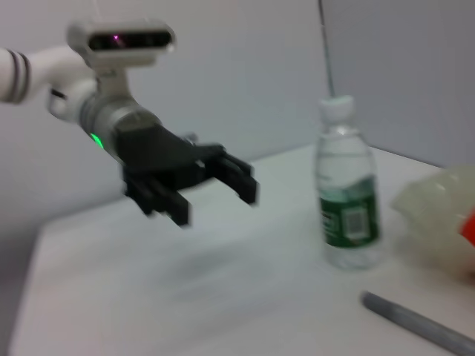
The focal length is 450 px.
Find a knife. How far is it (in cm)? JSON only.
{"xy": [415, 322], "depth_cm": 35.8}
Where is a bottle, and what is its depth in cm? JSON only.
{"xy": [346, 201], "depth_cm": 43.4}
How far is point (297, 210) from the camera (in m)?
0.634
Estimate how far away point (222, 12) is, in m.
0.802
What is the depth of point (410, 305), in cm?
39.4
